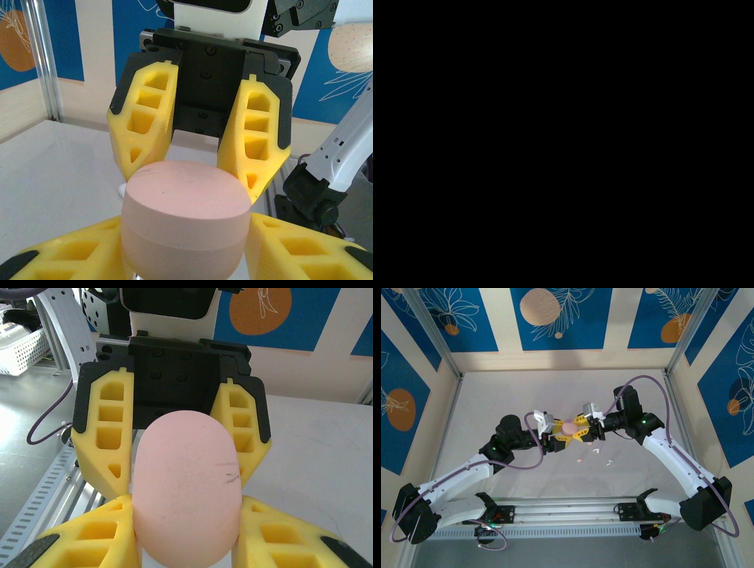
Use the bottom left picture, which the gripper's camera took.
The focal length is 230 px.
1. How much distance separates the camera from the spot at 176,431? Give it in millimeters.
91 mm
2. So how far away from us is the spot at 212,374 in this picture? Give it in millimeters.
149 mm
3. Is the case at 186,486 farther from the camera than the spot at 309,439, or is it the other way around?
The spot at 309,439
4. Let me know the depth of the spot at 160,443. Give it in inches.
3.5 in
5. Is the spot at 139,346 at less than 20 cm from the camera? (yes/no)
Yes
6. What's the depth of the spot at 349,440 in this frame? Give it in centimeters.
58.7 cm
